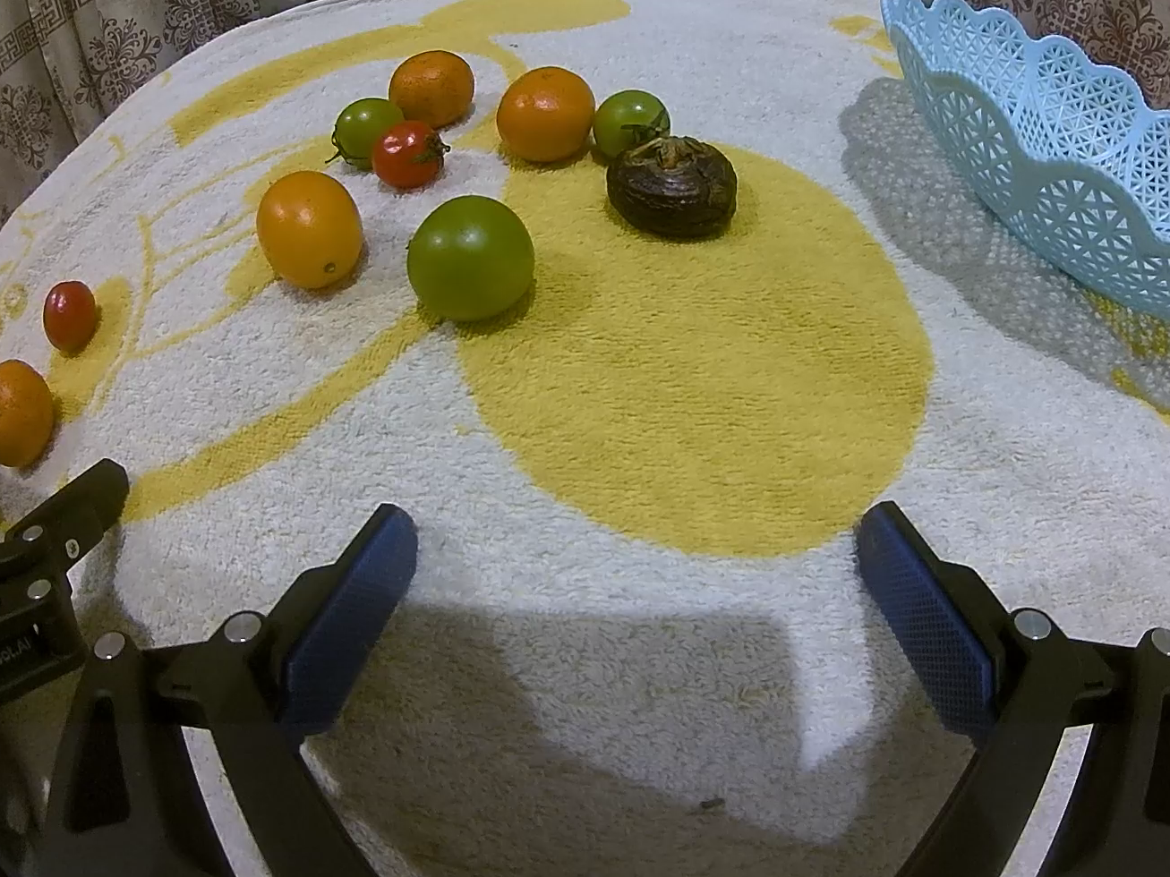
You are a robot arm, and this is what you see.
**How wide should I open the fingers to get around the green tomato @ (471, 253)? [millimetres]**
33 millimetres

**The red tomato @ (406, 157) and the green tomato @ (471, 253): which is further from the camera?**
the red tomato

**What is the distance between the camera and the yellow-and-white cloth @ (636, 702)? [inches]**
3.5 inches

